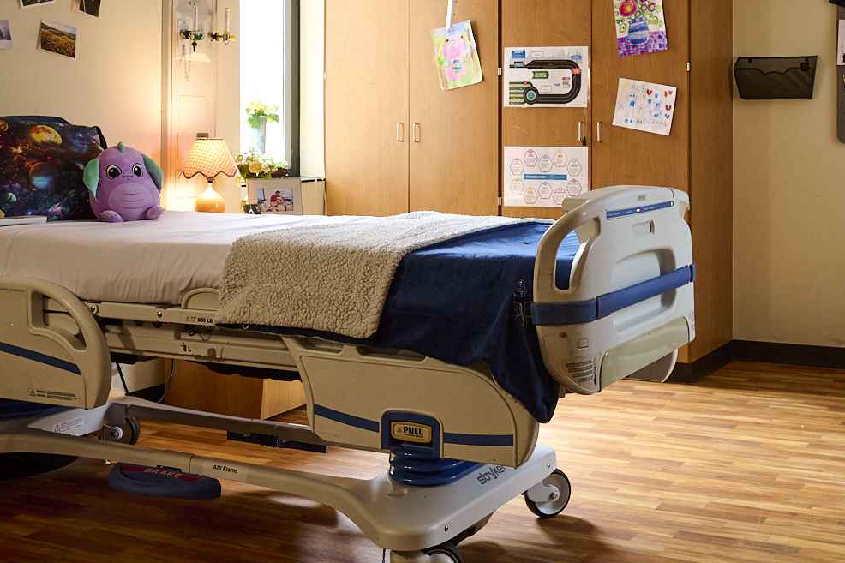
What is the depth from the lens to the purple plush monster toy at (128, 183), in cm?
373.2
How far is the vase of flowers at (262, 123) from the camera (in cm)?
580.5
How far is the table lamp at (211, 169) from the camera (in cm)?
459.8
